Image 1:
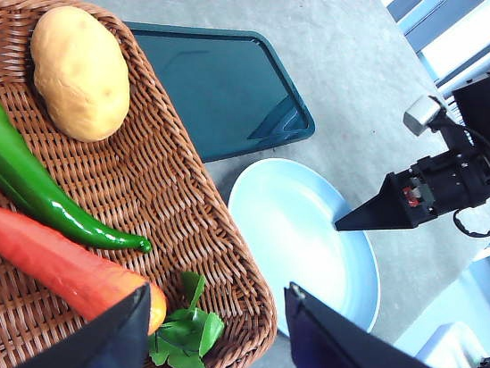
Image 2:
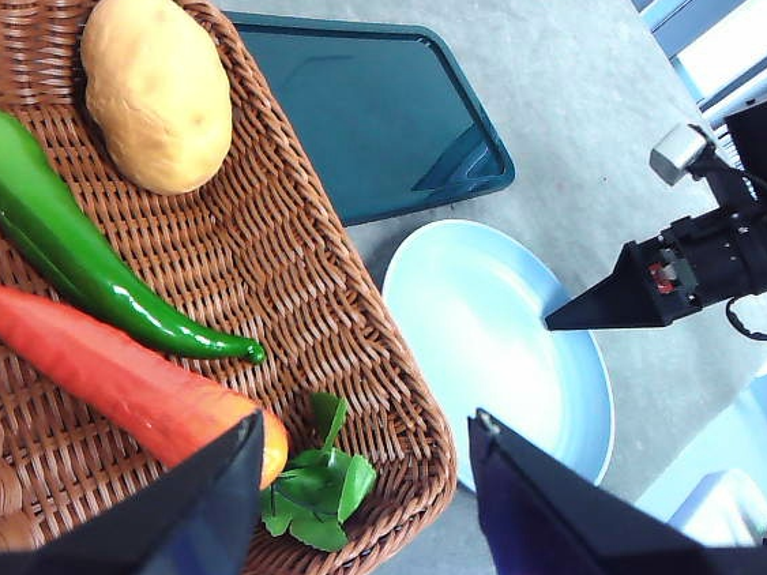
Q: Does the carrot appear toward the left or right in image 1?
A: left
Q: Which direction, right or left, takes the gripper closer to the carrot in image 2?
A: left
